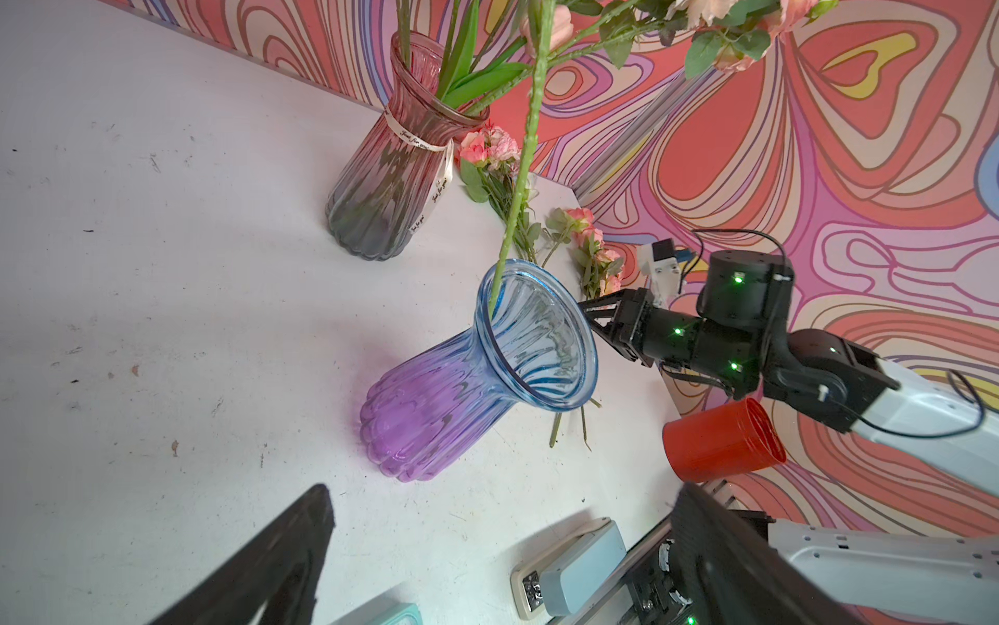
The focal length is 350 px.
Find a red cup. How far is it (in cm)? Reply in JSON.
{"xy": [719, 444], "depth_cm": 57.4}
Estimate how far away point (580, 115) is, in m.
0.791
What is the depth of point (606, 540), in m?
0.392
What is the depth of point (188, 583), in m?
0.232
